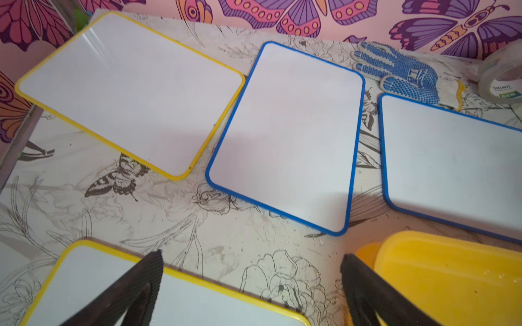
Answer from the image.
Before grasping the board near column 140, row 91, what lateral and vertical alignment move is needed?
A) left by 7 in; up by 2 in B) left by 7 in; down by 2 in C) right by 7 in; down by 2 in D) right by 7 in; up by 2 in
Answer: A) left by 7 in; up by 2 in
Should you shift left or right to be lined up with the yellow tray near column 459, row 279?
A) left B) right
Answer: B) right
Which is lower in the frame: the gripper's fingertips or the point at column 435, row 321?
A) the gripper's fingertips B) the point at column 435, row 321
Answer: B) the point at column 435, row 321
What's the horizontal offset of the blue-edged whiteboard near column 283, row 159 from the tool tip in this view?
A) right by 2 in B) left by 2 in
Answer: A) right by 2 in
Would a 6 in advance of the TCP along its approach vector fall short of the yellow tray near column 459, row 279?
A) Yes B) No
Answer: B) No
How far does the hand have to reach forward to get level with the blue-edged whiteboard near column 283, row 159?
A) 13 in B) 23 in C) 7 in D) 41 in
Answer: C) 7 in
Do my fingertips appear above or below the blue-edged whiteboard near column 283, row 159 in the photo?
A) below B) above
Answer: A) below
